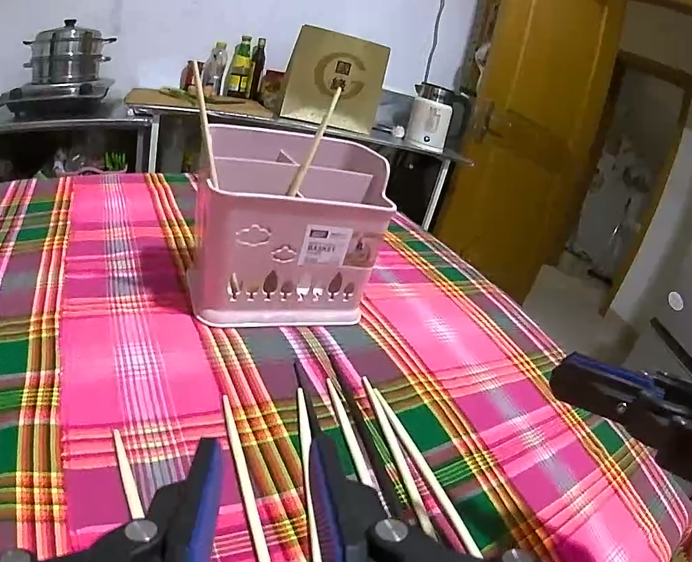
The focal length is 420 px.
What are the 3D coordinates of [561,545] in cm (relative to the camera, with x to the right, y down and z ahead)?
(16.0, 16.9, 22.2)

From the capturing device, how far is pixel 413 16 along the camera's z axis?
158.6 centimetres

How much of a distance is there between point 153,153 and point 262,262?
3.327 feet

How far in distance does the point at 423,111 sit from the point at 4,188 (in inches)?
50.60

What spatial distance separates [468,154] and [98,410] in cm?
161.1

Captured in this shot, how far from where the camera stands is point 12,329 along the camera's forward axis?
9.41 inches

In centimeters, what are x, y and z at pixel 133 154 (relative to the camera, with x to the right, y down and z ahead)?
(-61.7, -40.3, 112.2)

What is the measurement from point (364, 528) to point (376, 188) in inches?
12.24

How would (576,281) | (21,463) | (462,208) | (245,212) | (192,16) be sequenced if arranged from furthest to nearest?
(576,281) → (462,208) → (192,16) → (245,212) → (21,463)

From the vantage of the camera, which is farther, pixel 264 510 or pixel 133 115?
pixel 133 115

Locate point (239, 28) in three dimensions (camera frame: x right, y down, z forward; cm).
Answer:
(-35.2, -98.8, 138.7)

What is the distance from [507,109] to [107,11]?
1.570 meters

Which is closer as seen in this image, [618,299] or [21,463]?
[21,463]

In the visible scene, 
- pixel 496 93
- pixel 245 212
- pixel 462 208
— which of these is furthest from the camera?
pixel 462 208

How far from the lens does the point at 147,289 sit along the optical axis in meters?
0.333

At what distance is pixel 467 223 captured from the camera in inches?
69.09

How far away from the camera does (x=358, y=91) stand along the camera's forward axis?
124.7 centimetres

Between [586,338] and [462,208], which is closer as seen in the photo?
[462,208]

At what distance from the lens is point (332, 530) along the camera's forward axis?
74 millimetres

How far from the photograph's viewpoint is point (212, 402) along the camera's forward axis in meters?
0.249

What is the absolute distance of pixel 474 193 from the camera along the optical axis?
1685 mm

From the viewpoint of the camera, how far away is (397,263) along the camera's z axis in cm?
51.8

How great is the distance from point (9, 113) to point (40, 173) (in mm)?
241
